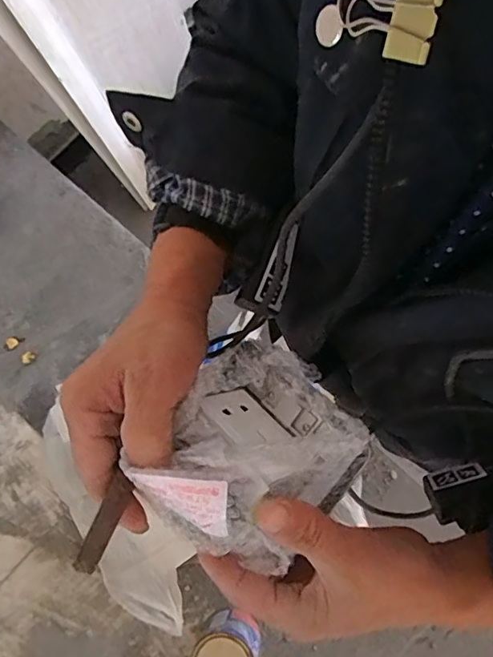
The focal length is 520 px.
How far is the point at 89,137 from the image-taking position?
118.2 centimetres

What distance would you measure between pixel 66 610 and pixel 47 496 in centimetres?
19.2

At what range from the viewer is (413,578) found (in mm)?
271

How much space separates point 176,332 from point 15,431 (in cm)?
76.1

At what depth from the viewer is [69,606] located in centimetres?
86.7

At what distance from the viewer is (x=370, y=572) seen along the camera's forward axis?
264 mm

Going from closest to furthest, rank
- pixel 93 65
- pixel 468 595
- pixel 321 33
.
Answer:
1. pixel 321 33
2. pixel 468 595
3. pixel 93 65

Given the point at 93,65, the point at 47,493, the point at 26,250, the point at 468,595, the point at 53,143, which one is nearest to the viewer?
the point at 468,595

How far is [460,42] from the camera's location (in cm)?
18.2

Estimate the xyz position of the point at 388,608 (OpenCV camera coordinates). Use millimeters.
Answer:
(78, 153, 270)

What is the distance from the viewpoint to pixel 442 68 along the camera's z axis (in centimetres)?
18.6

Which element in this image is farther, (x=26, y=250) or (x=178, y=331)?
(x=26, y=250)

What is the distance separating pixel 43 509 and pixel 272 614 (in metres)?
0.740

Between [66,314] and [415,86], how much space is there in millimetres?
898

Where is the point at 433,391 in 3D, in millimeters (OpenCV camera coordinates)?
(114, 39, 306)

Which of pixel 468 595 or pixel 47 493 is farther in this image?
pixel 47 493

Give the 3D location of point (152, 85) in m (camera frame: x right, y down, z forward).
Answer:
(-0.220, -0.574, 1.272)

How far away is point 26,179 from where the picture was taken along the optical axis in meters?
1.068

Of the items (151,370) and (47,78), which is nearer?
(151,370)

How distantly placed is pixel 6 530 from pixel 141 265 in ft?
1.727

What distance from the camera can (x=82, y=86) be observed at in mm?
1074

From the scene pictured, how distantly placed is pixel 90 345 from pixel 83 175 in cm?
70.3

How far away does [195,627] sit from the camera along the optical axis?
0.832m
